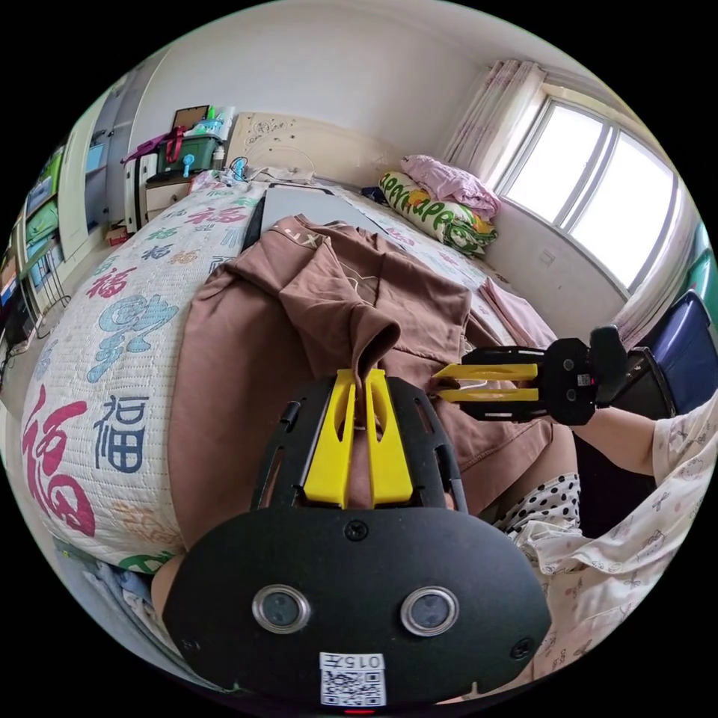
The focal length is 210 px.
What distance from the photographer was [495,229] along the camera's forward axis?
1.386 meters

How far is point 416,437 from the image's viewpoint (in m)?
0.079

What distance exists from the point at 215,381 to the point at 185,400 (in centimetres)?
4.3

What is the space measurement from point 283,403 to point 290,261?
1.098ft

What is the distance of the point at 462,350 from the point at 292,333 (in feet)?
1.082

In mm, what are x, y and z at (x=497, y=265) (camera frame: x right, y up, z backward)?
(1200, 879, -1482)

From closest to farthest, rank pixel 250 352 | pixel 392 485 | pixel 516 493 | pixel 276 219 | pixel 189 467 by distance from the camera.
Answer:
pixel 392 485
pixel 189 467
pixel 250 352
pixel 516 493
pixel 276 219

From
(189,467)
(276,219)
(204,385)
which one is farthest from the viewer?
(276,219)

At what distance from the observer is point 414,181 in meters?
1.410

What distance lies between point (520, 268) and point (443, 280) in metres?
1.528

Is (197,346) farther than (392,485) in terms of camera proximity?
Yes

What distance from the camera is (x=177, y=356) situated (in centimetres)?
22.0

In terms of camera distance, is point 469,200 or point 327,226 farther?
point 469,200

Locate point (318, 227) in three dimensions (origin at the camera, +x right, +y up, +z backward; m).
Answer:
(-0.131, 0.428, -0.559)

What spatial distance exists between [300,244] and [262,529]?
1.851 ft

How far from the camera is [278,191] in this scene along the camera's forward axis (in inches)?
37.00

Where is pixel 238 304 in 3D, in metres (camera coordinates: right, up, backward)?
(-0.196, 0.100, -0.295)

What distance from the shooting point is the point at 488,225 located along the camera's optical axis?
1344 millimetres

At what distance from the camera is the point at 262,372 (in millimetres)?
241

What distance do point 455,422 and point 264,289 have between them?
372 mm

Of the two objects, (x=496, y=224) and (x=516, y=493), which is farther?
(x=496, y=224)

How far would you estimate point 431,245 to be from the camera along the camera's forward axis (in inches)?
43.43

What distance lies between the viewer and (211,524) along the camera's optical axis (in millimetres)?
128
